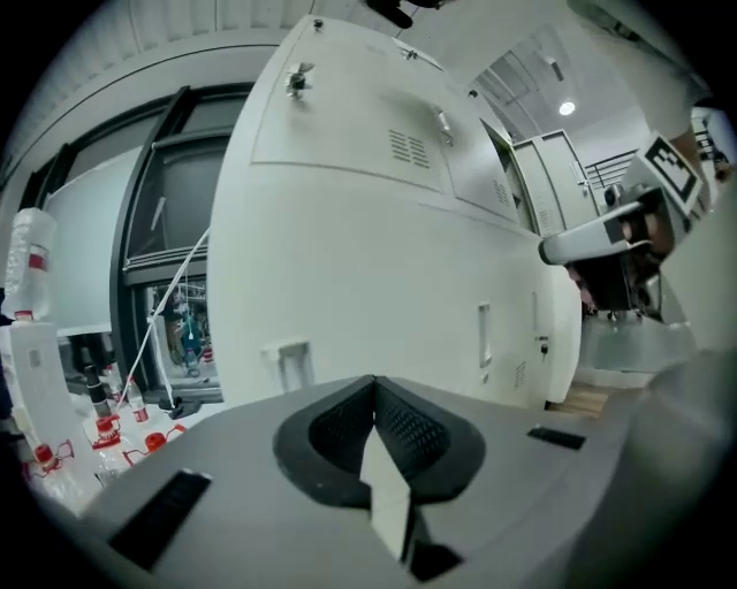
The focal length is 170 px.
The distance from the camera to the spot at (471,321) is 25.5 centimeters.
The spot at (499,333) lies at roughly 29.5 centimeters from the camera.
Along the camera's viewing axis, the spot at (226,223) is 12.5 centimeters out.
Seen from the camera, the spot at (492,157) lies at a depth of 34.9 centimeters.
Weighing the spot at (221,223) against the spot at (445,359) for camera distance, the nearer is the spot at (221,223).
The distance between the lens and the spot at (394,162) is 20.4 centimeters.
